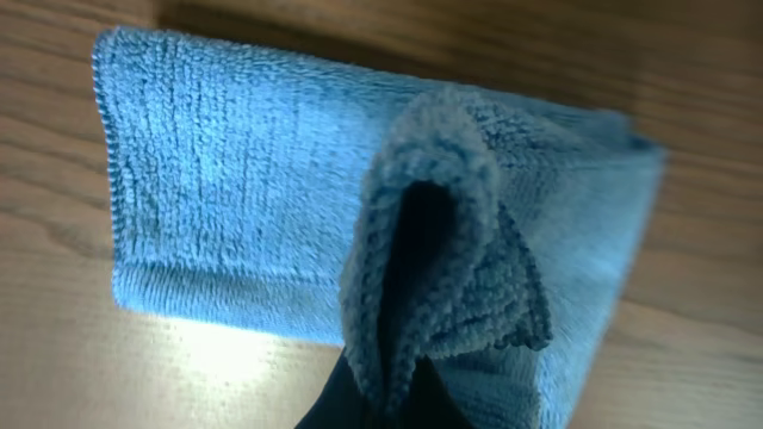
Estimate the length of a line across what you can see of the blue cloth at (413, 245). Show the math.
True size: about 19.9 cm
Edge pixels: (110, 188), (621, 284)
Apparent size = sqrt((621 - 110)^2 + (284 - 188)^2) = 520 px
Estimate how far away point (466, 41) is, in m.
0.135
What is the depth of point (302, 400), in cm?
17.6
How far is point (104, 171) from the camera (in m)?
0.142
